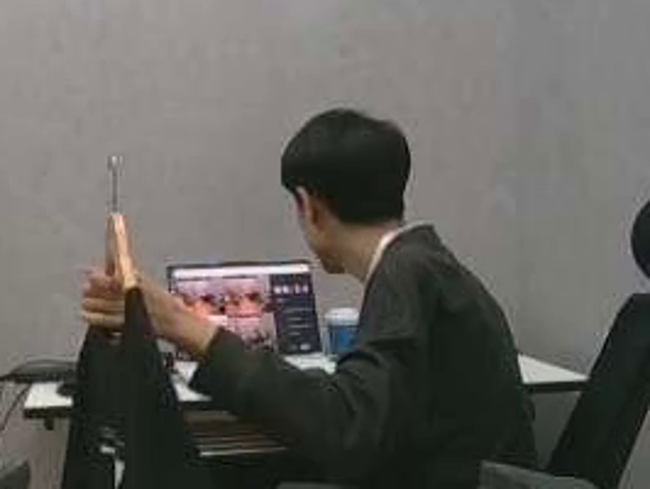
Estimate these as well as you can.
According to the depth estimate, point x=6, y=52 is 2.27 metres from the camera.
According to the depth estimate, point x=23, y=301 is 2.29 metres from the camera.
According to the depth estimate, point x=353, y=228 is 1.51 metres from the camera.
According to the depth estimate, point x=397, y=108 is 2.47 metres from the camera.
